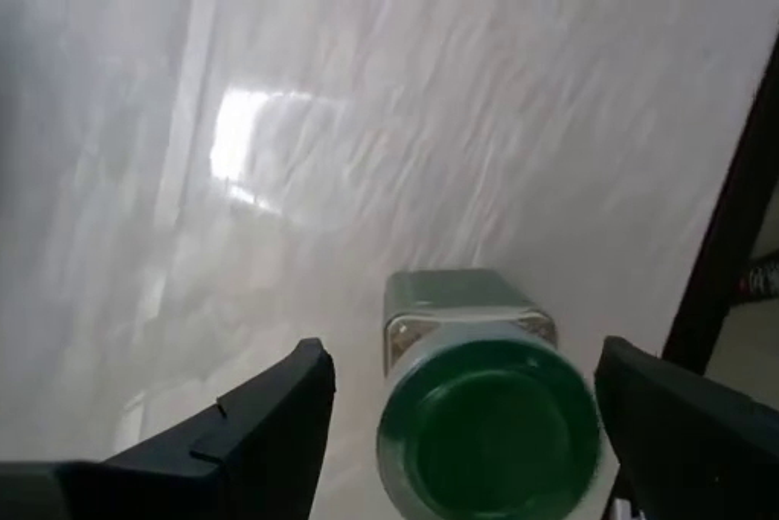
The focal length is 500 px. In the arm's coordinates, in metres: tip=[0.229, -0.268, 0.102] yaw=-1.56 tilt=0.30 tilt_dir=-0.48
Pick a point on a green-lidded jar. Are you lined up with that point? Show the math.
Green-lidded jar: pixel (482, 415)
Going straight down, the gripper lands at: (463, 365)
Error right in the image ≈ -0.001 m
Error up in the image ≈ -0.005 m
Image right, in the arm's axes = (cos(yaw), sin(yaw)) = (cos(-1.56), sin(-1.56)) = (0.011, -1.000)
Image up, in the arm's axes = (-sin(yaw), cos(yaw)) = (1.000, 0.011)
Move = error right × image right + error up × image up = -0.001 × (0.011, -1.000) + (-0.005) × (1.000, 0.011) = (-0.005, 0.001) m
Goal = tip + move = (0.229, -0.268) + (-0.005, 0.001) = (0.224, -0.267) m
Length of the move = √((-0.005)² + 0.001²) = 0.005 m
Lined up (within 0.02 m)? 0.005 < 0.02, so yes
